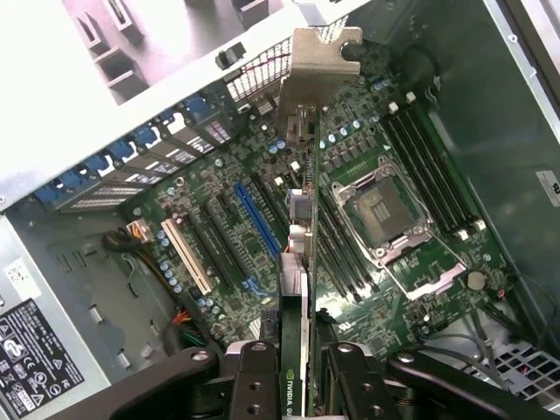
When the spot at pixel <533, 264> and the spot at pixel <478, 318> are compared by camera distance, the farther is the spot at pixel <478, 318>.
The spot at pixel <424, 263> has a depth from the camera of 36 centimeters.
The spot at pixel <198, 296> is at a depth of 36 centimeters.
The depth of the spot at pixel <380, 247> is 36 centimeters.
Of the spot at pixel <363, 316> and the spot at pixel <131, 140>, the camera is closer to the spot at pixel <131, 140>.
The spot at pixel <198, 296> and the spot at pixel <380, 247> sit about 20 centimeters from each other.
